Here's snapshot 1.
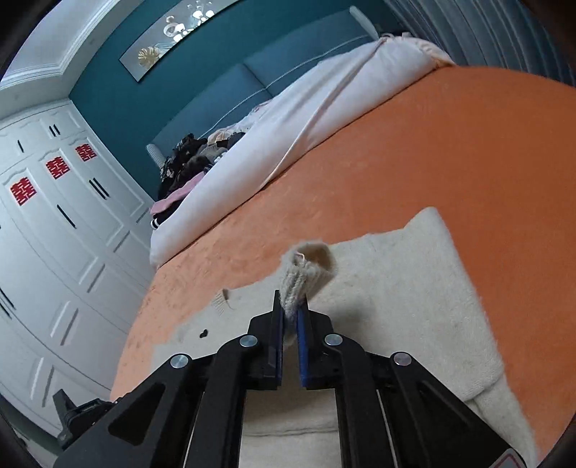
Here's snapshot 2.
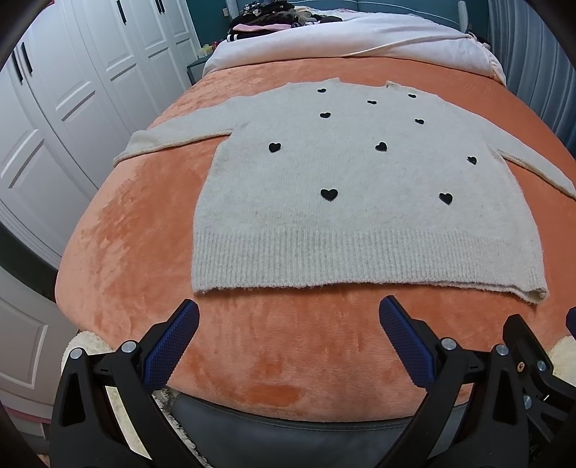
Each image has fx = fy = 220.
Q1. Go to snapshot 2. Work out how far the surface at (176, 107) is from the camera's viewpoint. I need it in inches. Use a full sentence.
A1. The camera sees the surface at (176, 107) at a depth of 22.4 inches.

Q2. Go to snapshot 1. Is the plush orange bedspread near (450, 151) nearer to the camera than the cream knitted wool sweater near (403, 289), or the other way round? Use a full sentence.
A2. Of the cream knitted wool sweater near (403, 289) and the plush orange bedspread near (450, 151), the camera is closer to the cream knitted wool sweater.

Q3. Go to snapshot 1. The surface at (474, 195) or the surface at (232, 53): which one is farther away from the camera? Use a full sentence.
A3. Between the surface at (474, 195) and the surface at (232, 53), the object deeper in the scene is the surface at (232, 53).

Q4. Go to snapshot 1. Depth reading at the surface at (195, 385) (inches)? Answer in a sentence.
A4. The distance from the camera to the surface at (195, 385) comes out to 2.5 inches.

